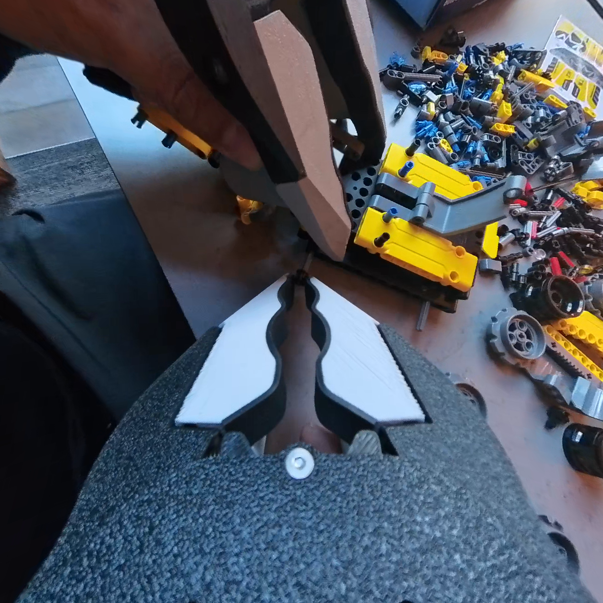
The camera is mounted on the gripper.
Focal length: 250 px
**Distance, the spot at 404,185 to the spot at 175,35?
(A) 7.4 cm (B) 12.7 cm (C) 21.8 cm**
B

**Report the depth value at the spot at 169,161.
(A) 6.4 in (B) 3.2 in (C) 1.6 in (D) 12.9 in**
A

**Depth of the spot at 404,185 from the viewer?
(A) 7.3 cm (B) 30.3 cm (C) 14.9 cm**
C

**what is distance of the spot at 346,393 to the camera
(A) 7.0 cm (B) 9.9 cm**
A

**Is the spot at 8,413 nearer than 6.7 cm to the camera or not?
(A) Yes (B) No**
B

